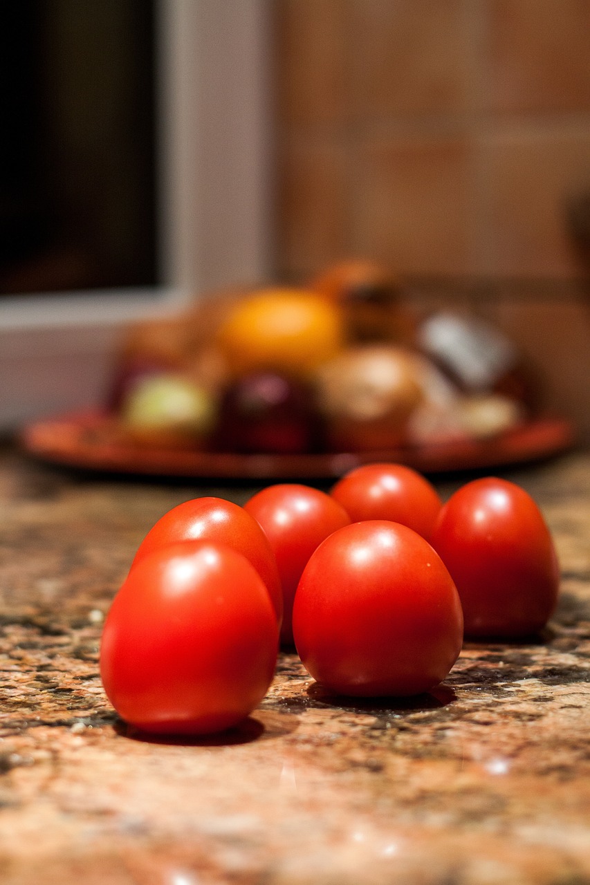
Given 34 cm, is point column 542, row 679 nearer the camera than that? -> Nope.
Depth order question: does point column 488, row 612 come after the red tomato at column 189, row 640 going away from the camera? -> Yep.
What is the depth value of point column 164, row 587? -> About 51.3 cm.
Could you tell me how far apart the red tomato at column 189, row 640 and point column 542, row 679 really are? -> About 13.1 cm.
